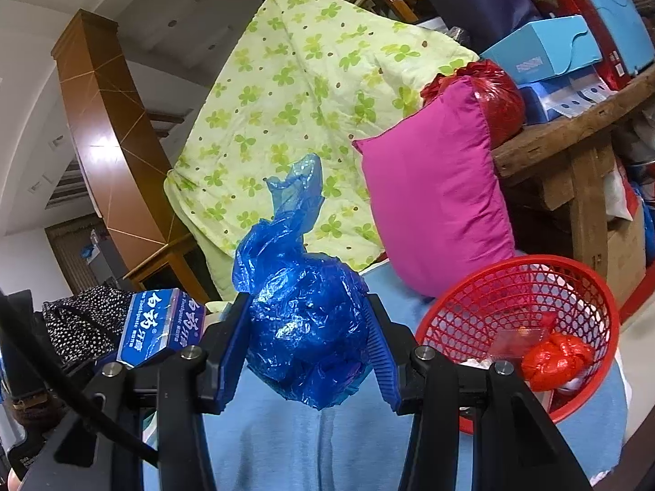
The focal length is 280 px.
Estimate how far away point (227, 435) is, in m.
0.433
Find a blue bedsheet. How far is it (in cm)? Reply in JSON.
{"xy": [271, 444], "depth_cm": 36.8}
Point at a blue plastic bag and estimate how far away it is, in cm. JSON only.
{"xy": [308, 336], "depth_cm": 10.0}
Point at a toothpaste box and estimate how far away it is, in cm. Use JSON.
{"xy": [162, 320], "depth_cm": 21.9}
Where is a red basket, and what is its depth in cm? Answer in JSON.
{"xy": [512, 293], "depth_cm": 29.5}
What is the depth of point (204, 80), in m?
3.365
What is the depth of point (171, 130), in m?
3.880
